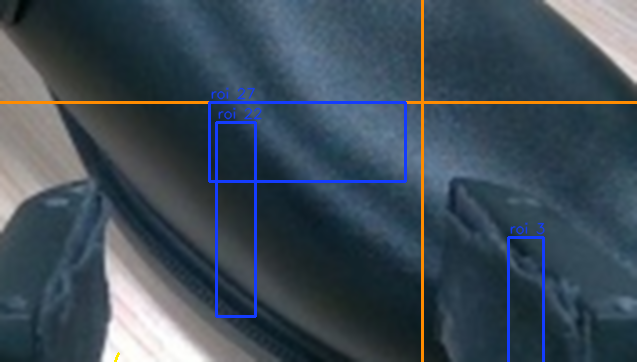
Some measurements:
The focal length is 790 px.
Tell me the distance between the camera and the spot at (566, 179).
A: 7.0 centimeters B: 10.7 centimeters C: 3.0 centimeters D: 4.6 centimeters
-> B
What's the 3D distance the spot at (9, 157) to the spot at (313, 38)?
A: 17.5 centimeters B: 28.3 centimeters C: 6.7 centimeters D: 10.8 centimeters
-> D
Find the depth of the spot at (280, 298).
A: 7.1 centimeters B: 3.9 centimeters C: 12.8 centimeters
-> C
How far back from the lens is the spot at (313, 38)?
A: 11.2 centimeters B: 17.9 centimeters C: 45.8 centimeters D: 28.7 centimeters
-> A
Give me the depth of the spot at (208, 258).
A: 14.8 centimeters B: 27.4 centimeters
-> A
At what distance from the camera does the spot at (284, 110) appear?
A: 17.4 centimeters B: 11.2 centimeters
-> B
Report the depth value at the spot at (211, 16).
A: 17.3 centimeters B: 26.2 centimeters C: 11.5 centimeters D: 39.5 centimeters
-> C
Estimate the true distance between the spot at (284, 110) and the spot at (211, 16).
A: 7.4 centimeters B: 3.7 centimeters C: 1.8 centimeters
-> C
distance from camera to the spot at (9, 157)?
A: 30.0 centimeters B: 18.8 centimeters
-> B
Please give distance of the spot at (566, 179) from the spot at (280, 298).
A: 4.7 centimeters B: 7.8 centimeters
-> A
